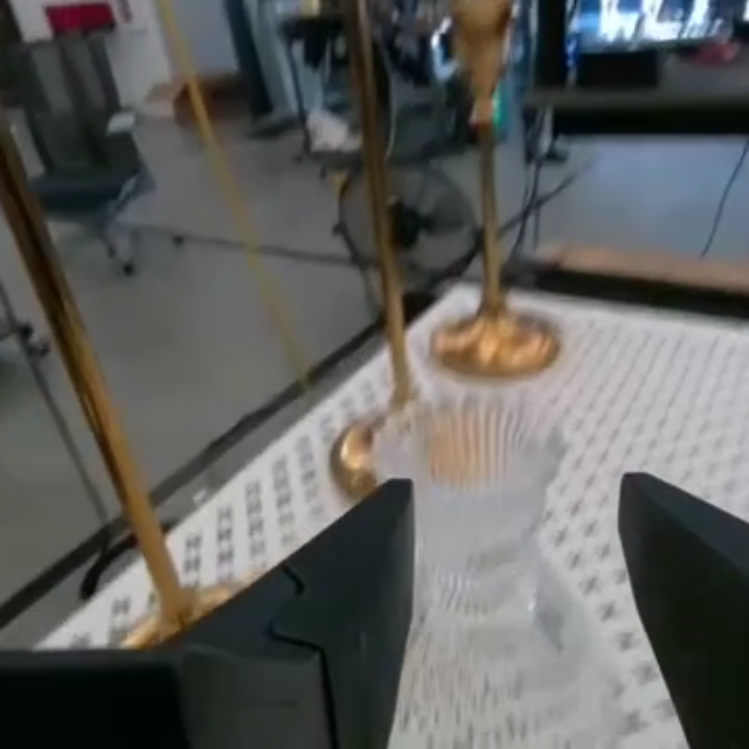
The gold candlestick near [352, 448] is positioned to the gripper's left.
The gold candlestick near [352, 448] lies ahead of the gripper tips, along the gripper axis, by 151 mm.
